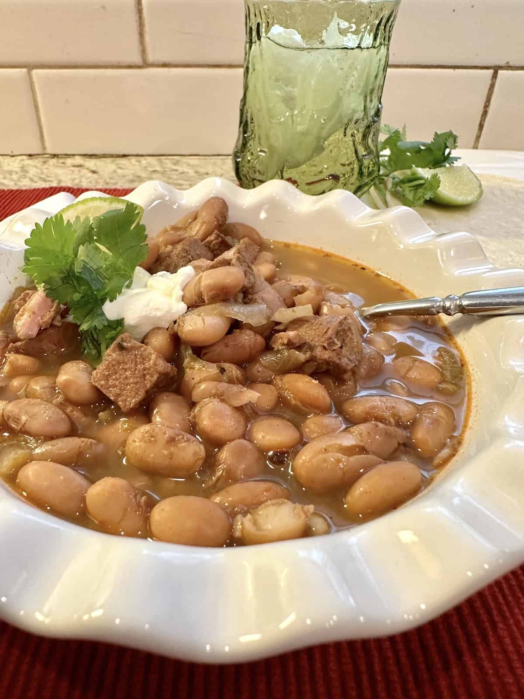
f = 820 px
How long would a straight line from the pinto bean near (332, 462) to the cilantro sprig near (88, 268) be? No need to be exact. Tell me briefly.
Estimated: 8 centimeters.
The pinto bean near (332, 462) — how long is it? No need to be exact. Answer in a sentence.
I'd put the pinto bean near (332, 462) at 2 centimeters.
Can you tell how far the cilantro sprig near (88, 268) is from the camera? No need to be exact. Tell me briefly.
20 centimeters.
Which is the more faraway one, the lime wedge near (95, 208) or the pinto bean near (332, 462)? Answer in a sentence.
I'd go with the lime wedge.
Could you work out the distance between the lime wedge near (95, 208) and the chunk of cooked meat near (324, 343)? No need to be exact. Answer in a sentence.
That's roughly 8 centimeters.
